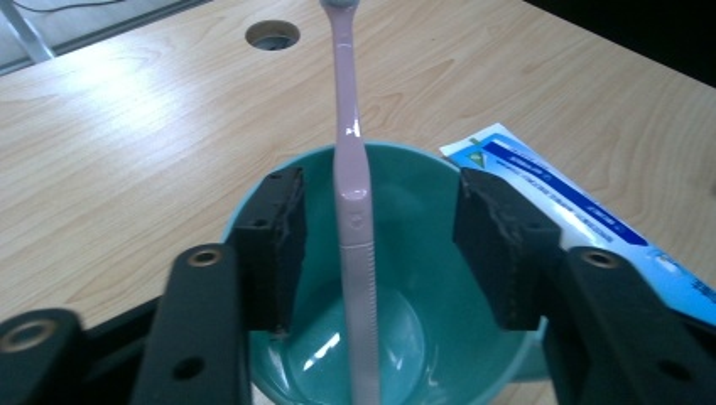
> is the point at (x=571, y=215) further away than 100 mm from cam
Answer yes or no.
Yes.
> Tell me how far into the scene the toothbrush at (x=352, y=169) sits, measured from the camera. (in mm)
103 mm.
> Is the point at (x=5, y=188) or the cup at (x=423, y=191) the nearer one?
The cup at (x=423, y=191).
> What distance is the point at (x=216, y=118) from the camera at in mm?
266 mm.
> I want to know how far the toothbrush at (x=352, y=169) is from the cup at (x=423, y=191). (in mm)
36 mm.
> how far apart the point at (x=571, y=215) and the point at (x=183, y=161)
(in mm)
241 mm.
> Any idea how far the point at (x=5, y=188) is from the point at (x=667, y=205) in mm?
427 mm.
